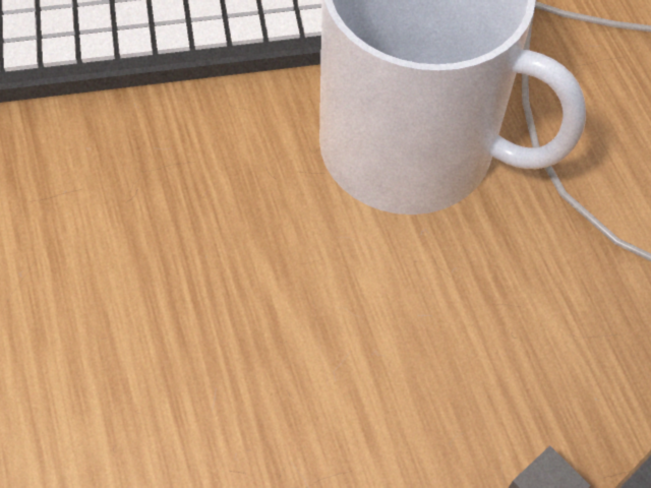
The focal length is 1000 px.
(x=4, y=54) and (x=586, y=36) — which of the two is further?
(x=586, y=36)

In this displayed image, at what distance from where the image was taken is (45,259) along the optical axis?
18.49 inches

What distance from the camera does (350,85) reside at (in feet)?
1.379

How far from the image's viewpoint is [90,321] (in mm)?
454

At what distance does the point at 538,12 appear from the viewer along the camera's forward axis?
55.1 cm

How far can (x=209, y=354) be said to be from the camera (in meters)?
0.447

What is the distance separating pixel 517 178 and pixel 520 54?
95 millimetres

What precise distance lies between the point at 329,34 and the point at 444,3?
0.285ft

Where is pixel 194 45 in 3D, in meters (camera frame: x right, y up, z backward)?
(-0.067, 0.103, -0.517)

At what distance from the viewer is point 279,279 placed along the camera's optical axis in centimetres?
46.7

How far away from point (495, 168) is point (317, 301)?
117 millimetres

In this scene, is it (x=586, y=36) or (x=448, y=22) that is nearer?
(x=448, y=22)

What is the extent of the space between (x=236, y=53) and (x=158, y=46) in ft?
0.131

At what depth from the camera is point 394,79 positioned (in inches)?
15.72

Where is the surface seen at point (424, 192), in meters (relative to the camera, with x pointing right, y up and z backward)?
(0.047, 0.024, -0.468)

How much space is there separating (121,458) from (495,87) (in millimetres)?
222

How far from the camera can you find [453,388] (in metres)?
0.441

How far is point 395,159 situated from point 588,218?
0.348 ft

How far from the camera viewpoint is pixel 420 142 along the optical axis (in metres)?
0.433

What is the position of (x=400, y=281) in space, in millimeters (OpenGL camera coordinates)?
(35, -17, -467)
